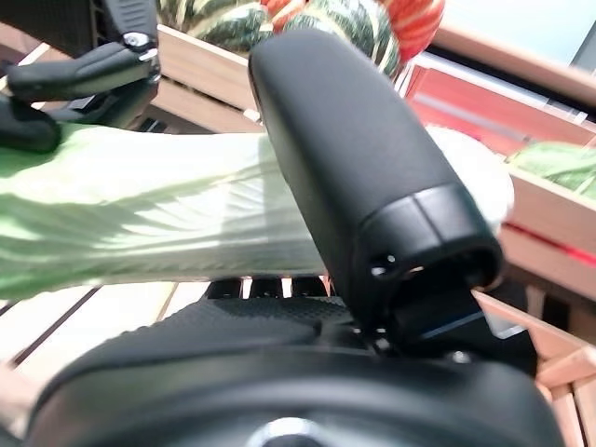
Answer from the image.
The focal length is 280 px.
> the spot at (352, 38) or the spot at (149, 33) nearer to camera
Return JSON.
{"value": "spot at (149, 33)"}
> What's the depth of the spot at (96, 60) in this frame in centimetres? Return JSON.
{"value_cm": 12.4}
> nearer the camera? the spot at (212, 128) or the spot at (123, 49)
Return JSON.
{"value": "spot at (123, 49)"}
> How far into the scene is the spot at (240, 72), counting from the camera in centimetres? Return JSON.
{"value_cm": 37.2}
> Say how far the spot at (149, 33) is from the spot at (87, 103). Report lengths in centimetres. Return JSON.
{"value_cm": 4.8}
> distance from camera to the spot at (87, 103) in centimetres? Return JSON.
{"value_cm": 14.1}
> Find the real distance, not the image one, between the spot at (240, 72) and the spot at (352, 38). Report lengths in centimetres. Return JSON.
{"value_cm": 14.7}
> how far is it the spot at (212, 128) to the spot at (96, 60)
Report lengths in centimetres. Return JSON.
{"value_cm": 34.7}
